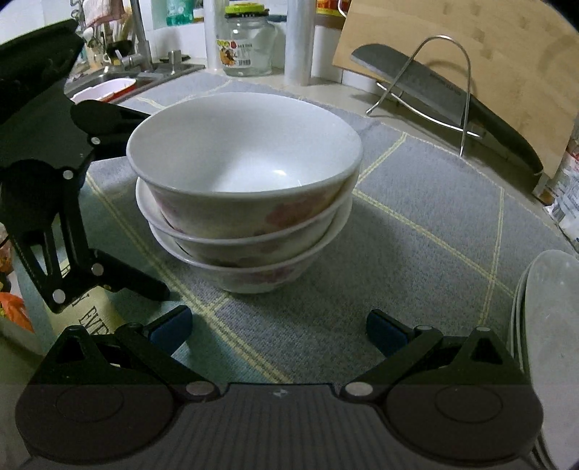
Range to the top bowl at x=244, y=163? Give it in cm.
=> roughly 17.1 centimetres
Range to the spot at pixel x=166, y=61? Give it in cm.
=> roughly 53.6 centimetres
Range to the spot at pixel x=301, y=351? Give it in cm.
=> roughly 13.8 centimetres
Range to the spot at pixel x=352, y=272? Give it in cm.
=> roughly 17.2 centimetres
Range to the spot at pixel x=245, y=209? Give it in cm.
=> roughly 8.2 centimetres
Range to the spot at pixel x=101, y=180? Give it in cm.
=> roughly 22.9 centimetres
